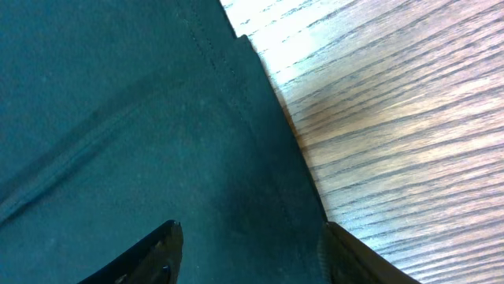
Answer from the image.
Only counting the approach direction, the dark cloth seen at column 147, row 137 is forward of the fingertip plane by 0.065 metres.
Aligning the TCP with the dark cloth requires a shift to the left.
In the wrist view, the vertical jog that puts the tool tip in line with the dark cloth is 0.011 metres up.
